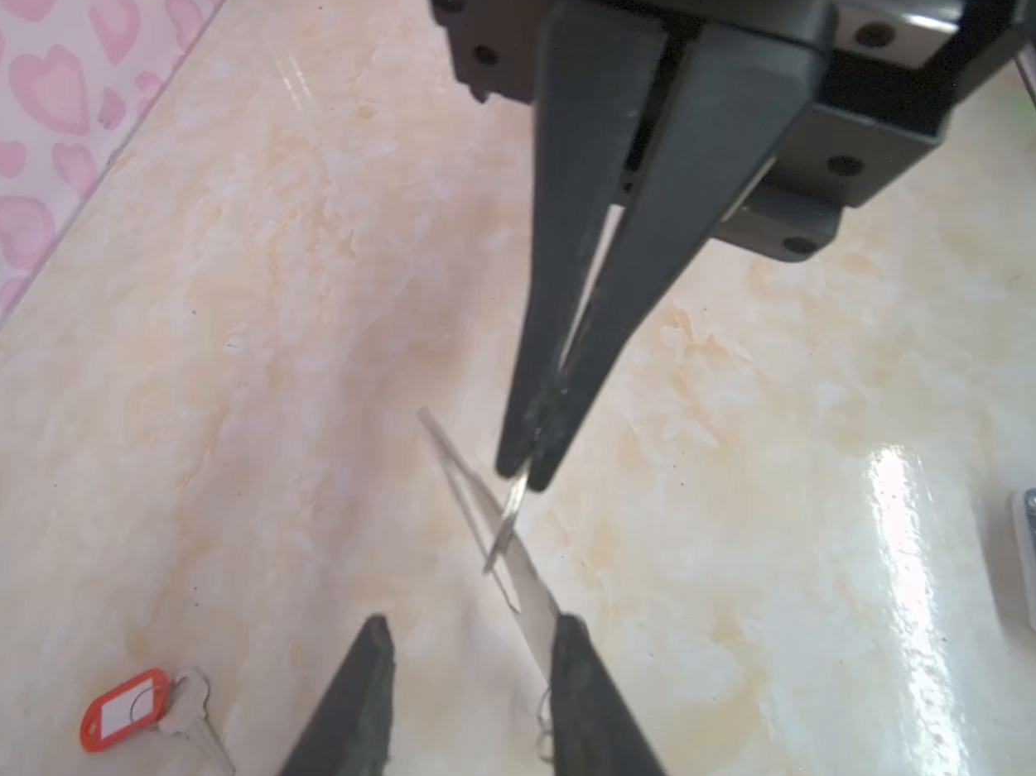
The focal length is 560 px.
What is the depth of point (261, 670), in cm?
26.8
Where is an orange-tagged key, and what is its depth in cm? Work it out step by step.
Position in the image: (132, 706)
Endpoints: (80, 734), (169, 687)
Span in the image = sqrt((169 - 80)^2 + (734 - 687)^2) = 101 px
True span ≈ 4.9 cm
Distance from the camera = focal length * true span / span in the image = 560 * 4.9 / 101 = 27.2 cm
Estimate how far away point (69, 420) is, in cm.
37.3
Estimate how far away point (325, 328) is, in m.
0.367
